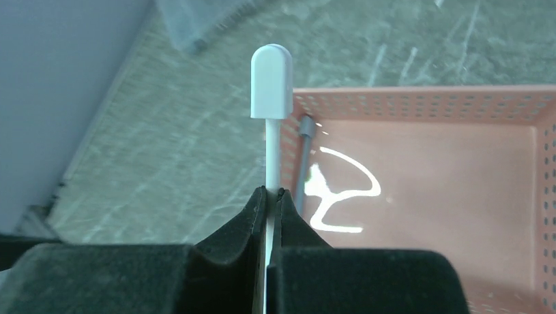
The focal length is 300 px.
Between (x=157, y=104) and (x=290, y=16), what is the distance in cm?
28.4

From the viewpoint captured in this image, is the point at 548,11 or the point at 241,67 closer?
the point at 548,11

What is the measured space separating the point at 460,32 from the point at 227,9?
0.346 metres

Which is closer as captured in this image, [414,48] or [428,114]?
[428,114]

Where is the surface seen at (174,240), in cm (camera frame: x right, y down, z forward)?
(-16.3, 13.2, 46.9)

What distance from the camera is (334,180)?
0.385m

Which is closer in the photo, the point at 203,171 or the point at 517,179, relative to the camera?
the point at 517,179

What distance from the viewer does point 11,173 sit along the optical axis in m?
0.575

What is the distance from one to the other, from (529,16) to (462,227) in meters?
0.260

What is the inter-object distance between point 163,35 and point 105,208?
1.149 ft

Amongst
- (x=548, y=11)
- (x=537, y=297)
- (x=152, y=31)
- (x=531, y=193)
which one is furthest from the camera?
(x=152, y=31)

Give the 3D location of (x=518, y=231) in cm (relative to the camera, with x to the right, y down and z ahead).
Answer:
(24.9, 7.7, 29.7)

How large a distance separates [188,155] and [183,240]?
0.448ft

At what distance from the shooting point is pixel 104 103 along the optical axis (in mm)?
616

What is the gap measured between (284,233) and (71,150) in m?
0.716

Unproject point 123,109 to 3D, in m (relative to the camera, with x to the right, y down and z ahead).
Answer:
(-0.302, -0.094, 0.585)

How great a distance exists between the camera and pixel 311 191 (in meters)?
0.394

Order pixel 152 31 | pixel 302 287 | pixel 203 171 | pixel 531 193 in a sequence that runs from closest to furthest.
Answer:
pixel 302 287, pixel 531 193, pixel 203 171, pixel 152 31

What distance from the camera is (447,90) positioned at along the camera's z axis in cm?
27.9

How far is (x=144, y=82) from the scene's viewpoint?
1.896ft

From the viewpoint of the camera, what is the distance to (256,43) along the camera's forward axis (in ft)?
1.608

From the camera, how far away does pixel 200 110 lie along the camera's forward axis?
506 millimetres

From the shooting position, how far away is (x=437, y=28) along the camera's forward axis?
0.378m
